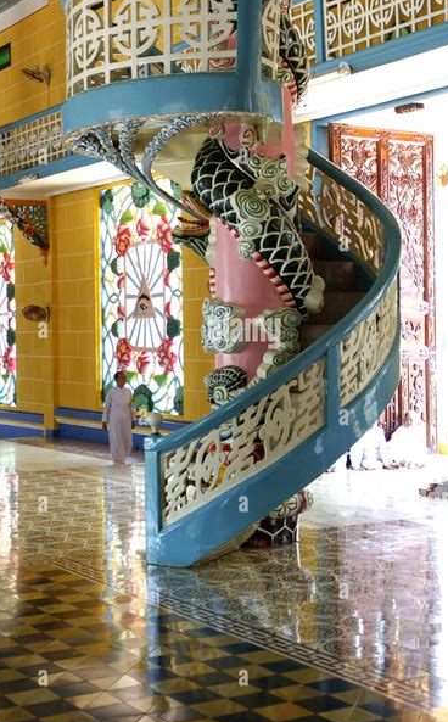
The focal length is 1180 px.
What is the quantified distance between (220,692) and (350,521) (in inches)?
172

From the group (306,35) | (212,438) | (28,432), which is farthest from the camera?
(28,432)

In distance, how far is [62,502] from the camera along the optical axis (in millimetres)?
10682

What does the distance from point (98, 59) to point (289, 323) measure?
2.25 meters

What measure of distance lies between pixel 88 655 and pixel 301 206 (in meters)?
5.19

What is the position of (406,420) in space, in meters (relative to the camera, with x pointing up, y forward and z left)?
(-0.67, 13.15, -2.03)

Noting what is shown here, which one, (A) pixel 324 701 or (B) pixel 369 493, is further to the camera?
(B) pixel 369 493

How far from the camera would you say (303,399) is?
775 cm

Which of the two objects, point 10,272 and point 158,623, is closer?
point 158,623

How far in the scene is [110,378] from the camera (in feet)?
54.7

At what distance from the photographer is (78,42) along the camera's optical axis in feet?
27.0

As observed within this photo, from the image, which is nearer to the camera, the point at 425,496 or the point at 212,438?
the point at 212,438

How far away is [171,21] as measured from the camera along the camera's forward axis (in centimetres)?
772

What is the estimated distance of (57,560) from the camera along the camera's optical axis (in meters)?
7.99

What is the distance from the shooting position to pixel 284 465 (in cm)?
761

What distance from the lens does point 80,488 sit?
11.6 m

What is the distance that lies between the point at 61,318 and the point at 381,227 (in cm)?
975

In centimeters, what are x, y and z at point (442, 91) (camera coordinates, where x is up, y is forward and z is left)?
(256, 1119, -208)

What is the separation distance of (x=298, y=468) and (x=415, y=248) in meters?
6.48

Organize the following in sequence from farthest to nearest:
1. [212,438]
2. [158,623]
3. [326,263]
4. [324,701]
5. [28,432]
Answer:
1. [28,432]
2. [326,263]
3. [212,438]
4. [158,623]
5. [324,701]

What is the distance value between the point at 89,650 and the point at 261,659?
2.79ft

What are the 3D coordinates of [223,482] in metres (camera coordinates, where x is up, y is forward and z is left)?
(-0.78, 7.61, 0.00)

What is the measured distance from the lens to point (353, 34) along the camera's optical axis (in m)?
11.2
